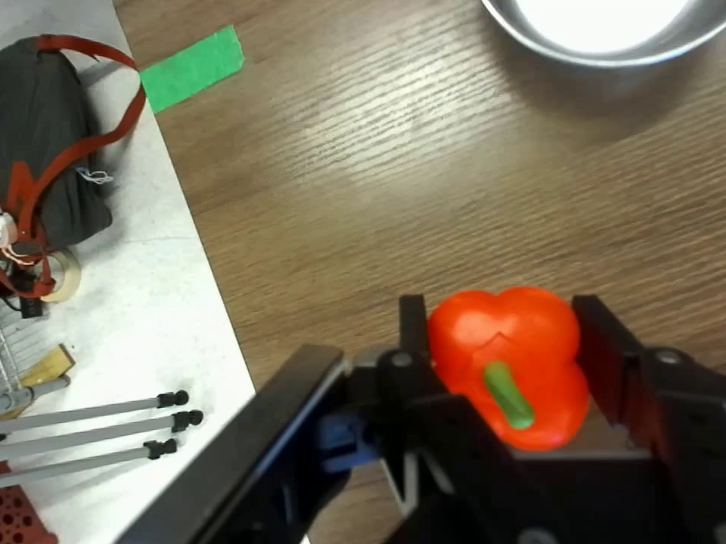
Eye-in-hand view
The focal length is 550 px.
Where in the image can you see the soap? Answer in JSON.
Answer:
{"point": null}
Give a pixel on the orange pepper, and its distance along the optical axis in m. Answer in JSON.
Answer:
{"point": [527, 333], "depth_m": 0.151}
